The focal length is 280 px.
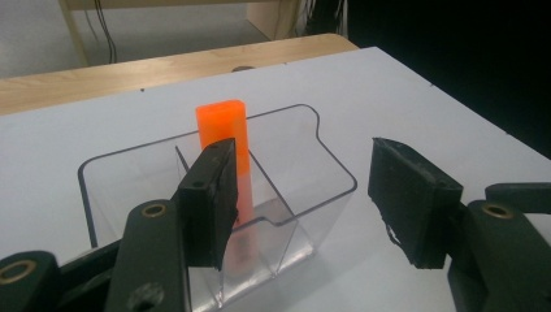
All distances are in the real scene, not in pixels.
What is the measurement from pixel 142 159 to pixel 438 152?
31.8 cm

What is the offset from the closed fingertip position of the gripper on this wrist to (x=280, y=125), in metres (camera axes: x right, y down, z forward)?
(-0.007, -0.021, 0.068)

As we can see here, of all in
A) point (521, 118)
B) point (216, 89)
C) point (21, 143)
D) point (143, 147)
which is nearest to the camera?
point (143, 147)

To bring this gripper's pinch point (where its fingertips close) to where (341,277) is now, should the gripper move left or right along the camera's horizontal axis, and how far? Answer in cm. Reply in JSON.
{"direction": "right", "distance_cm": 3.9}

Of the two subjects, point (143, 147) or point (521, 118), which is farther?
point (521, 118)

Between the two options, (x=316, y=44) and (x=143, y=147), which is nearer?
(x=143, y=147)

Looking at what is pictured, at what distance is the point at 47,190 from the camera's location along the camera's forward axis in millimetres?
224

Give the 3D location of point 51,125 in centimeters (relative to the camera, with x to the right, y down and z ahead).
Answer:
(-21.7, -3.0, 27.1)

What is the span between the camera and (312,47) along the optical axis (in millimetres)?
506

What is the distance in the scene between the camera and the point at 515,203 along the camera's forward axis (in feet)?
0.72

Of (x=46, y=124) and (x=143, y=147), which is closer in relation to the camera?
(x=143, y=147)

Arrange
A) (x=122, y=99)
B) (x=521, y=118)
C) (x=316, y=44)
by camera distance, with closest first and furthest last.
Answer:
1. (x=122, y=99)
2. (x=316, y=44)
3. (x=521, y=118)

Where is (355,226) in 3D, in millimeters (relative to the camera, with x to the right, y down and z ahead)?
(69, 61, 242)

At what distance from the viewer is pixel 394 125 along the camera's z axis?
353 millimetres

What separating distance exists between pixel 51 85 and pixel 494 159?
541 millimetres

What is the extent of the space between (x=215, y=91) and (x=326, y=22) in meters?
1.29

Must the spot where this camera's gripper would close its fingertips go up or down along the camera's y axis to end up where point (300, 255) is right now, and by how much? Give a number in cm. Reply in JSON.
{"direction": "down", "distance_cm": 7.2}

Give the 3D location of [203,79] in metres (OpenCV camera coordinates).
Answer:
(-0.092, -0.097, 0.358)

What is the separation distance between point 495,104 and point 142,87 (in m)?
0.83

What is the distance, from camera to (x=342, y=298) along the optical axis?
0.654 feet

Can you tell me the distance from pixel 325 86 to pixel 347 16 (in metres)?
1.10

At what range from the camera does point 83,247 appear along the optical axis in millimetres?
197

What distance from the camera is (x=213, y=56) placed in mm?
441

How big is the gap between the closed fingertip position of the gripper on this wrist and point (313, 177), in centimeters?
7.8

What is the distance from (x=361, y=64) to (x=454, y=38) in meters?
0.56

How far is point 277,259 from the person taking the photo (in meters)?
0.18

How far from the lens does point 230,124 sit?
138mm
